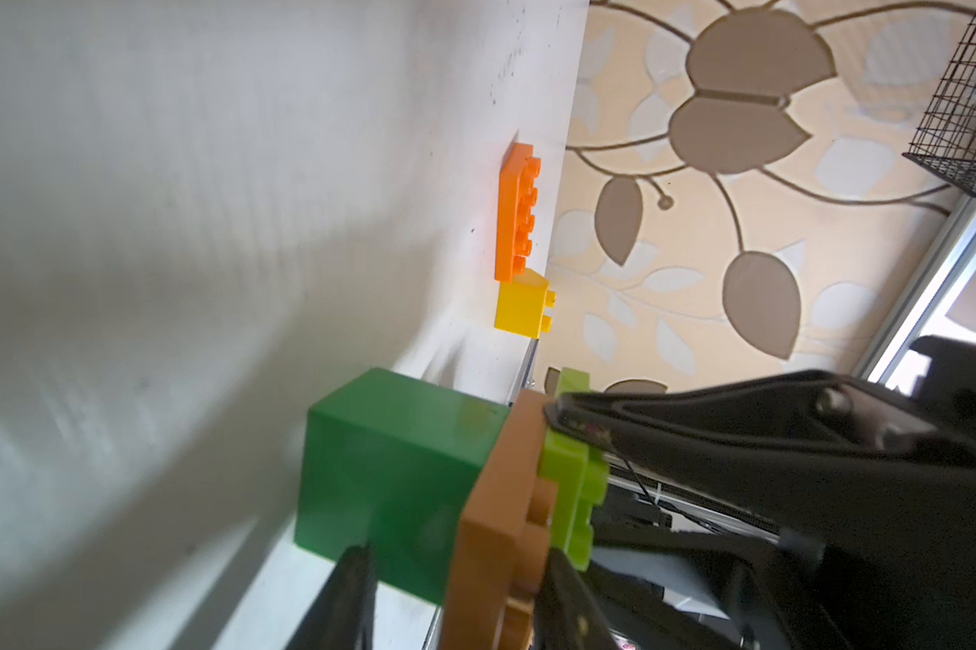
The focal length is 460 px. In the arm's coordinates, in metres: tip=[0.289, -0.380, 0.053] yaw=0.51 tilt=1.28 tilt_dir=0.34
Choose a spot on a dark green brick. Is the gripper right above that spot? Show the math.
Dark green brick: at (388, 463)
Where the gripper would land: (414, 557)
Offset right in the image ≈ 0.008 m, after correcting for the viewing angle (in raw pixels, the point is left of the landing spot)
Offset up in the image ≈ 0.018 m
Image right, in the arm's axes = (cos(yaw), sin(yaw)) = (cos(0.51), sin(0.51)) = (0.873, 0.488)
Image up, in the arm's axes = (-sin(yaw), cos(yaw)) = (-0.488, 0.873)
Move = offset right × image right + offset up × image up = 0.008 × (0.873, 0.488) + 0.018 × (-0.488, 0.873) = (-0.002, 0.020) m
Target = tip + move = (0.289, -0.380) + (-0.002, 0.020) = (0.287, -0.360) m
Length of the move = √((-0.002)² + 0.020²) = 0.02010 m
Lined up (within 0.02 m)? 0.02010 ≥ 0.02, so no
